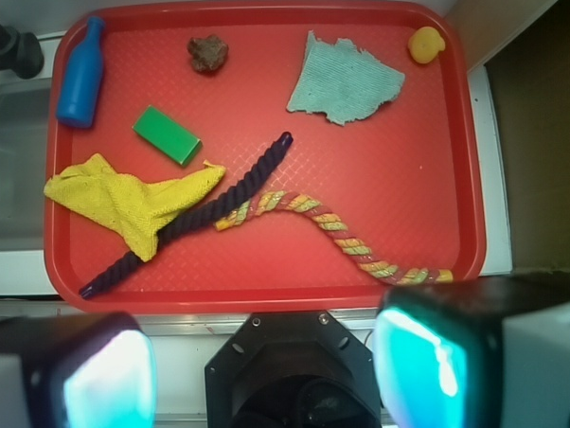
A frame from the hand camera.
How far is the point at column 329, row 77 from the yellow toy located at column 427, row 44?
(a) 33 cm
(b) 19 cm
(c) 6 cm
(d) 11 cm
Answer: (d)
What is the distance between the point at column 240, row 120 and the point at column 229, row 69, measured point to point?
(a) 6 cm
(b) 4 cm
Answer: (a)
What's the distance from my viewpoint to the yellow toy located at column 427, row 44?
(a) 20 cm
(b) 32 cm
Answer: (b)
What depth would a depth sensor at the camera report for the point at column 329, row 77?
(a) 32 cm
(b) 63 cm
Answer: (a)
camera to the point at column 180, row 255 distance pls
(a) 29 cm
(b) 69 cm
(c) 19 cm
(d) 45 cm
Answer: (a)
